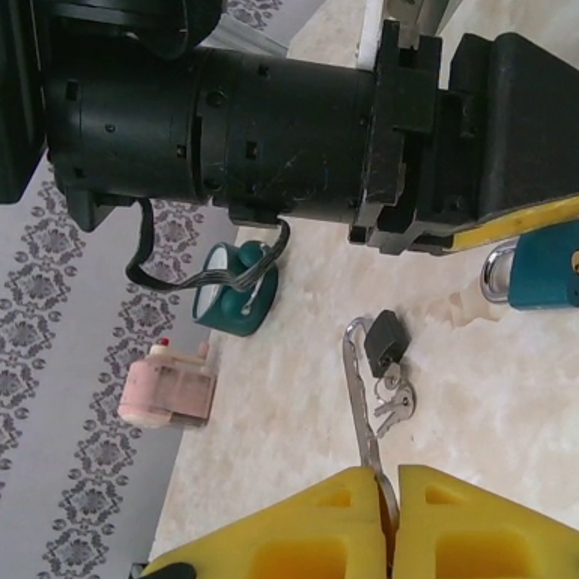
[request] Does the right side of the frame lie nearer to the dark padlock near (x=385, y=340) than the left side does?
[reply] yes
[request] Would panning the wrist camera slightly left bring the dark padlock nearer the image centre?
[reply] no
